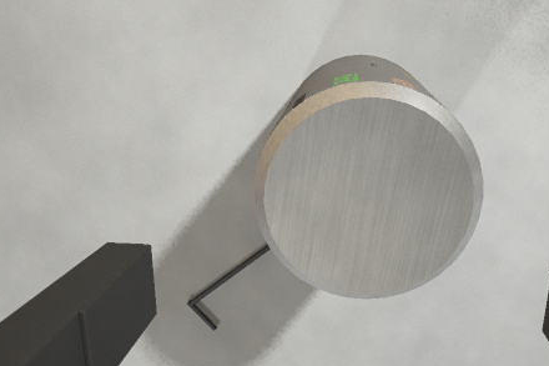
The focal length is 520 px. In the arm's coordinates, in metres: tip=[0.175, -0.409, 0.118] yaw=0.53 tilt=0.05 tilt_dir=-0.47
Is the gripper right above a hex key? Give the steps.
Hex key: at (222, 281)
Where the gripper would land: (348, 223)
Error right in the picture ≈ -0.068 m
Error up in the picture ≈ -0.082 m
Picture right, in the arm's axes = (cos(yaw), sin(yaw)) = (cos(0.53), sin(0.53)) = (0.863, 0.506)
Picture up, in the arm's axes = (-sin(yaw), cos(yaw)) = (-0.506, 0.863)
Move = error right · picture right + error up · picture up = -0.068 · (0.863, 0.506) + (-0.082) · (-0.506, 0.863) = (-0.017, -0.105) m
New position = tip + move = (0.175, -0.409) + (-0.017, -0.105) = (0.158, -0.514) m
Distance to move = √((-0.017)² + (-0.105)²) = 0.106 m
Lined up (within 0.02 m)? 0.106 ≥ 0.02, so no
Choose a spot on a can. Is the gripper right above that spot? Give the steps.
Can: at (367, 181)
Where the gripper would land: (348, 223)
Error right in the picture ≈ 0.006 m
Error up in the picture ≈ 0.014 m
Picture right, in the arm's axes = (cos(yaw), sin(yaw)) = (cos(0.53), sin(0.53)) = (0.863, 0.506)
Picture up, in the arm's axes = (-sin(yaw), cos(yaw)) = (-0.506, 0.863)
Move = error right · picture right + error up · picture up = 0.006 · (0.863, 0.506) + 0.014 · (-0.506, 0.863) = (-0.002, 0.015) m
New position = tip + move = (0.175, -0.409) + (-0.002, 0.015) = (0.173, -0.394) m
Distance to move = √((-0.002)² + 0.015²) = 0.015 m
Lined up (within 0.02 m)? 0.015 < 0.02, so yes
